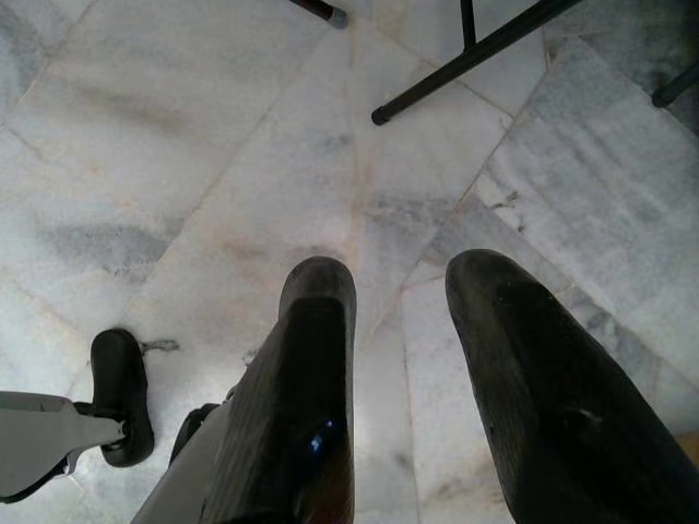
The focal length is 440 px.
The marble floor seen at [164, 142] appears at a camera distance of 65.8 cm.
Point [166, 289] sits 64.7 cm from the camera.
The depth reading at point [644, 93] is 67.7 cm.
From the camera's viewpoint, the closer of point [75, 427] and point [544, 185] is point [75, 427].
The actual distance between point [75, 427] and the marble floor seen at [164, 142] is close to 39.8 cm.
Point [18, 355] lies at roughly 64.4 cm from the camera.
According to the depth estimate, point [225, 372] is 63.9 cm from the camera.
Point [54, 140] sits 65.7 cm from the camera.
